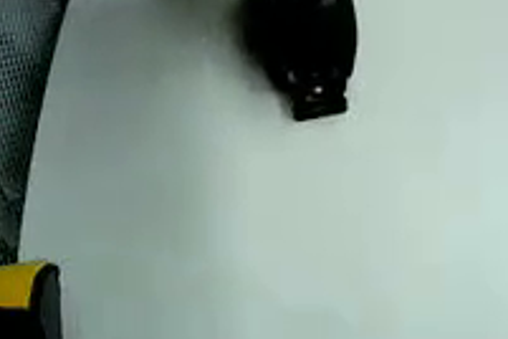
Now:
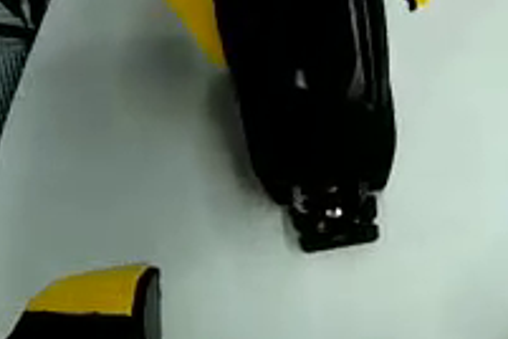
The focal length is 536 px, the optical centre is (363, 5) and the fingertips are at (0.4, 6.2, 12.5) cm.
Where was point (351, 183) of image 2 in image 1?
[327, 69]
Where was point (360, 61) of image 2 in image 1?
out of view
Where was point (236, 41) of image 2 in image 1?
out of view
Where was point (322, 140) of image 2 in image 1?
[307, 33]
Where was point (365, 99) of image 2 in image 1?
[336, 4]
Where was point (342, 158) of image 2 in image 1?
[320, 48]
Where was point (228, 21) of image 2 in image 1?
out of view
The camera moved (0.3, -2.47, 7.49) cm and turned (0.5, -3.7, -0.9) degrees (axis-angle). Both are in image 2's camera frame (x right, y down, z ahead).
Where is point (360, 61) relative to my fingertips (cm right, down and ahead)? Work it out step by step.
Match in image 1: out of view, so can't triangulate
Estimated depth ≈ 13.8 cm
Right of the camera = (x - centre x) * depth / focal length = (360 - 363) * 13.8 / 536 = -0.1 cm
Down from the camera = (y - centre y) * depth / focal length = (61 - 5) * 13.8 / 536 = 1.4 cm
From the fingertips = (right, down, depth) - fingertips = (-0.1, 1.4, 13.8) - (0.4, 6.2, 12.5) = (-0.5, -4.8, 1.3) cm
Between the fingers? no
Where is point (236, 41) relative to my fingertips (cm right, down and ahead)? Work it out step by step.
Match in image 1: out of view, so can't triangulate
Estimated depth ≈ 14.6 cm
Right of the camera = (x - centre x) * depth / focal length = (236 - 363) * 14.6 / 536 = -3.5 cm
Down from the camera = (y - centre y) * depth / focal length = (41 - 5) * 14.6 / 536 = 1.0 cm
From the fingertips = (right, down, depth) - fingertips = (-3.5, 1.0, 14.6) - (0.4, 6.2, 12.5) = (-3.9, -5.2, 2.1) cm
Between the fingers? no
